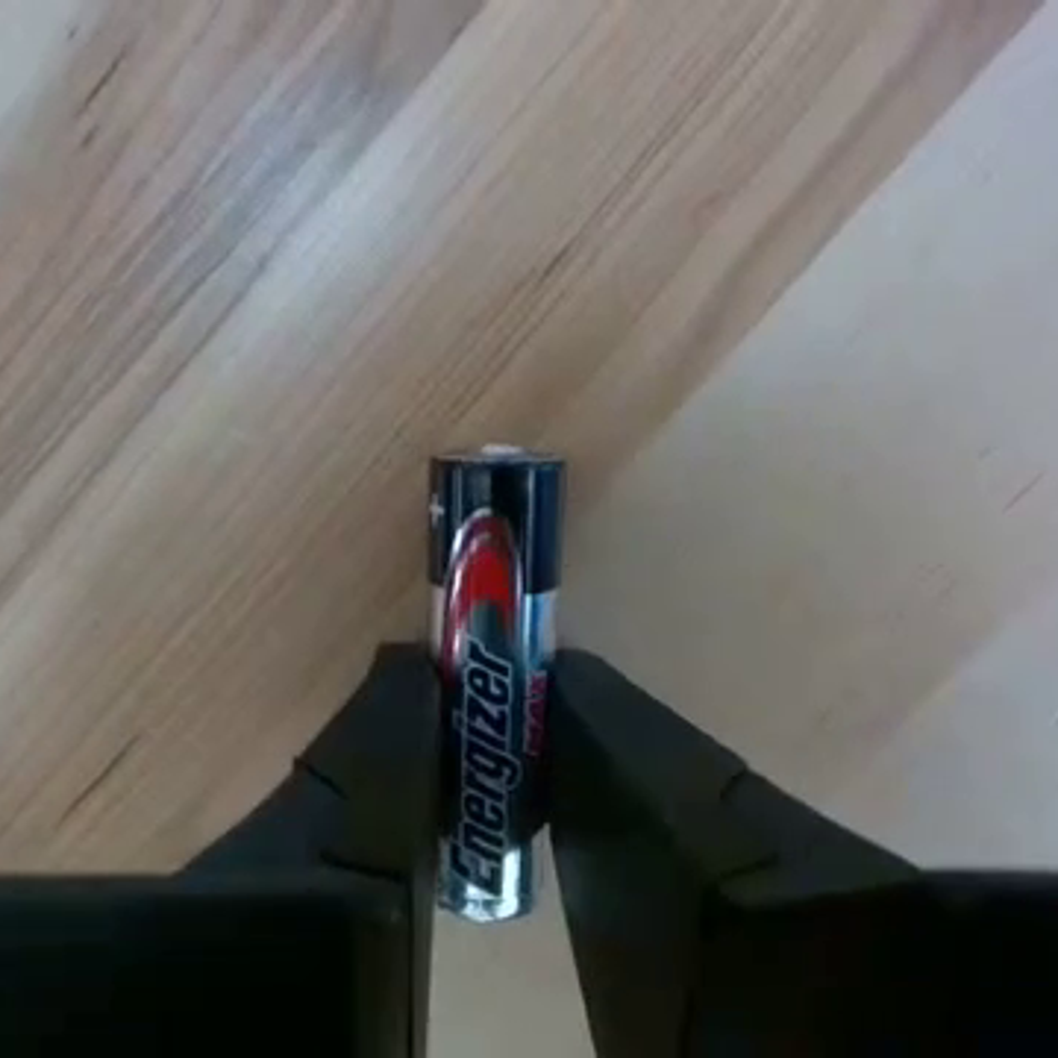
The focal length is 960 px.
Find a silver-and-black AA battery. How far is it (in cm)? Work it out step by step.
Location: (498, 483)
Endpoints: (496, 448), (496, 918)
Size in the image = 918 - 448 = 470 px
Physical size: about 4.6 cm
Depth = focal length * physical size / size in the image = 960 * 4.6 / 470 = 9.4 cm
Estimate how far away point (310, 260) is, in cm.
8.8
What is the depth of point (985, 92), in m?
0.079
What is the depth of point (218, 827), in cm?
10.4
